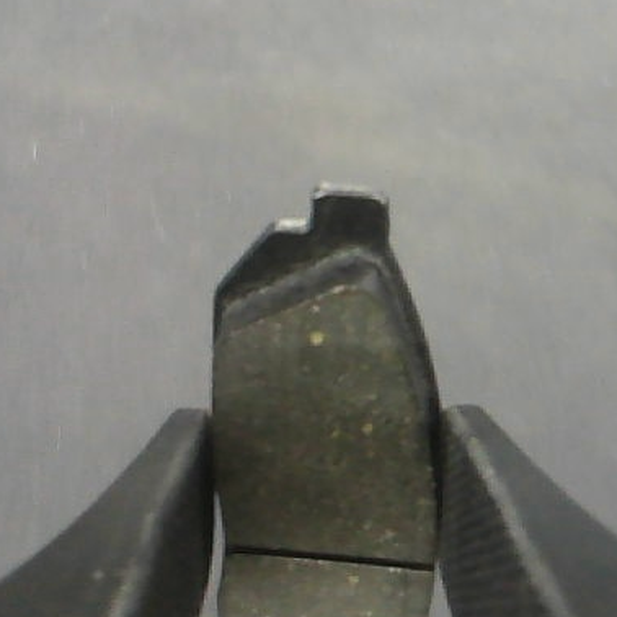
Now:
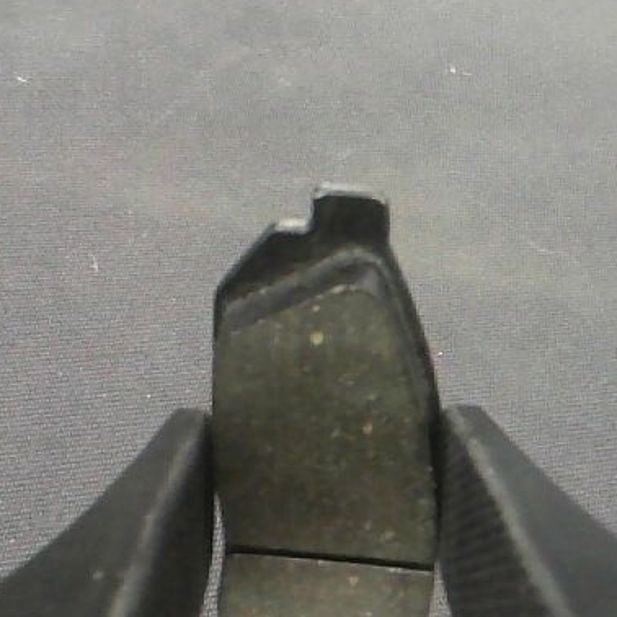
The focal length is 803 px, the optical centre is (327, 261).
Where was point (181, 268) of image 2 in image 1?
[117, 153]
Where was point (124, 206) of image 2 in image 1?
[63, 101]
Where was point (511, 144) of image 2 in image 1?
[428, 49]
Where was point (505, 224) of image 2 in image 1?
[419, 117]
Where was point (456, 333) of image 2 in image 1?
hidden
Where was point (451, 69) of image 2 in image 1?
out of view
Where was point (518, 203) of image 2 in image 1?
[432, 99]
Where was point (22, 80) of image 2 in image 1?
out of view
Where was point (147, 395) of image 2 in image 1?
[85, 258]
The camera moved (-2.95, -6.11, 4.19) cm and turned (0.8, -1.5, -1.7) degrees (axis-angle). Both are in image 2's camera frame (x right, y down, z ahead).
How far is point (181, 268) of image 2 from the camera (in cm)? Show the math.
Match in image 1: (117, 153)
Lens distortion: small
Corrected for the turn = (117, 153) rotated by (-0.8, 1.5, 1.7) degrees = (143, 159)
Parallax in y = 159 − 268 = -109 px
Pixels from centre = 159 − 261 = -102 px
Depth = (focal length × move down − pixels from centre × move ahead) / parallax = (803 × (-6.11) − (-102) × 4.19) / (-109) = (-4906.33 − (-427.38)) / (-109) = -4478.95 / (-109) = 41.1 cm
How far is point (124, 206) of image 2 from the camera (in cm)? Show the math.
Match in image 1: (63, 101)
Lens distortion: small
Corrected for the turn = (63, 101) rotated by (-0.8, 1.5, 1.7) degrees = (91, 107)
Parallax in y = 107 − 206 = -99 px
Pixels from centre = 107 − 261 = -154 px
Depth = (focal length × move down − pixels from centre × move ahead) / parallax = (803 × (-6.11) − (-154) × 4.19) / (-99) = (-4906.33 − (-645.26)) / (-99) = -4261.07 / (-99) = 43.0 cm
